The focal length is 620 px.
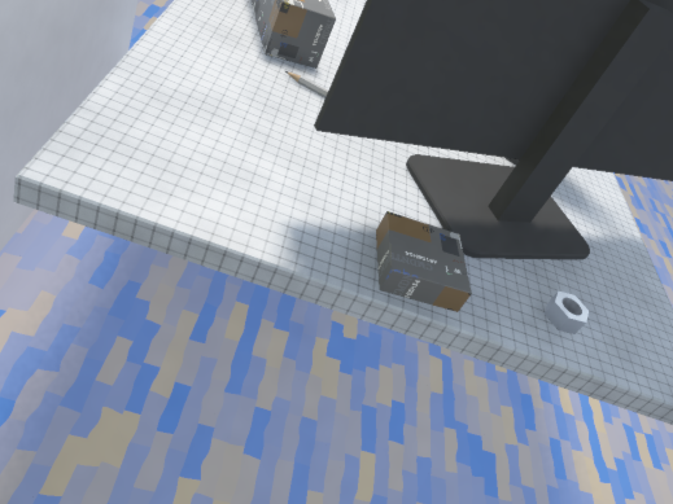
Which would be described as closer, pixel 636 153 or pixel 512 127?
pixel 512 127

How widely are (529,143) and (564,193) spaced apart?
0.730 feet

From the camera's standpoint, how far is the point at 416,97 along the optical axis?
57.7cm

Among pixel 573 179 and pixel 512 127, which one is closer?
pixel 512 127

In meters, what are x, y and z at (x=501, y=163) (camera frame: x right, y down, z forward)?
(0.230, -0.123, 0.855)

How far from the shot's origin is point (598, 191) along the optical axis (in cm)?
91.9

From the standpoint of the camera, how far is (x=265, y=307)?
1.49 m

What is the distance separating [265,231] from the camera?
1.872 ft

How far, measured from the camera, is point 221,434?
4.002 ft

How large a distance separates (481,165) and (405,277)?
1.022 feet

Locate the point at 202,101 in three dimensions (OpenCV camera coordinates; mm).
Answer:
(-140, -160, 682)

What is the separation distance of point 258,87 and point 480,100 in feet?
0.90

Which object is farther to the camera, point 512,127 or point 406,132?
point 512,127

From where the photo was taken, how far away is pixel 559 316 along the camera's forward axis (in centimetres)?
62.5

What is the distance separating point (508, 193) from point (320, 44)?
316 millimetres

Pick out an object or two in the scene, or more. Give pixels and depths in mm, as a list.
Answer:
- nut (567, 312): 622 mm
- monitor (571, 57): 602 mm
- box (422, 262): 576 mm

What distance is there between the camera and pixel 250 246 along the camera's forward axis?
1.802 feet

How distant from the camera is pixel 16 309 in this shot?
1.26 metres
